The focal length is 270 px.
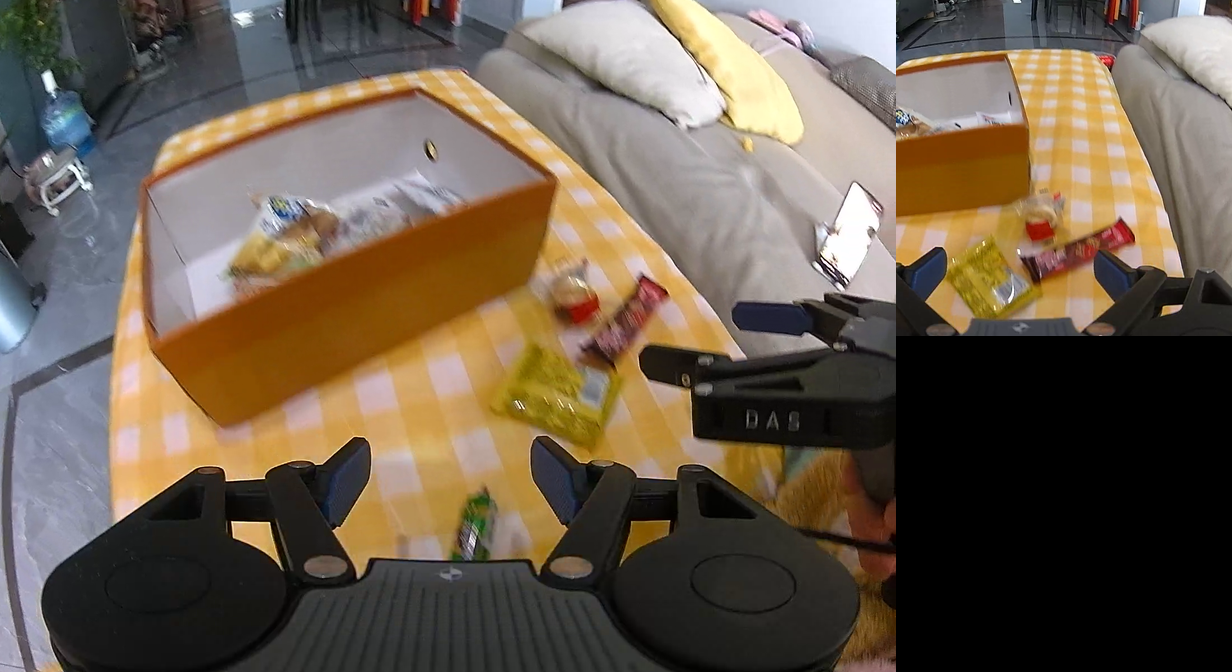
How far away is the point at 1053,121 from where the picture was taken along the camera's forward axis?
46.3 cm

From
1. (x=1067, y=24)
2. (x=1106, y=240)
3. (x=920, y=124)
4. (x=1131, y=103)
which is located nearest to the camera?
(x=1106, y=240)

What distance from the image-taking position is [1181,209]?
1.701 feet

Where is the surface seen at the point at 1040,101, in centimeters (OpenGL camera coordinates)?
(-4.2, 12.8, -51.4)

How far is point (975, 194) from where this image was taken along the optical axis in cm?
30.1

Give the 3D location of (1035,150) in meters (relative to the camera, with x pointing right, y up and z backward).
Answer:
(-0.042, 0.025, -0.404)

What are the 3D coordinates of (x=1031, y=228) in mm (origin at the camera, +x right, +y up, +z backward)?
(-33, -62, -275)

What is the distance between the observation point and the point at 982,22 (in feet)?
8.586

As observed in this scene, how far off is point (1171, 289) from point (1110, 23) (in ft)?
9.568

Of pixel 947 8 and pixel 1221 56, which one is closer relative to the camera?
pixel 1221 56

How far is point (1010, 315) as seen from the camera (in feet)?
0.741

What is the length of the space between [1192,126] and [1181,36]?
0.295 m

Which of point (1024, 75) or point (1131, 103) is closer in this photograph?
point (1024, 75)

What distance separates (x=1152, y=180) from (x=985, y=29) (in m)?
2.561

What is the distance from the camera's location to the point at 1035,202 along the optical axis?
0.298 metres

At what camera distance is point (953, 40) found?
6.980 ft

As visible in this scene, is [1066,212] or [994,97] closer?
[1066,212]

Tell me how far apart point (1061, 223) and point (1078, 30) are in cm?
252.9

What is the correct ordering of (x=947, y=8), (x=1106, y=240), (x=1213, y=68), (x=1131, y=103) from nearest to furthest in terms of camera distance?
1. (x=1106, y=240)
2. (x=1213, y=68)
3. (x=1131, y=103)
4. (x=947, y=8)

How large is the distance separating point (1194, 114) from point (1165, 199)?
0.208m

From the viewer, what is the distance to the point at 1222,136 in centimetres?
50.8

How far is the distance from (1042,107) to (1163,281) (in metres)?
0.448

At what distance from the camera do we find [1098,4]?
11.970 feet
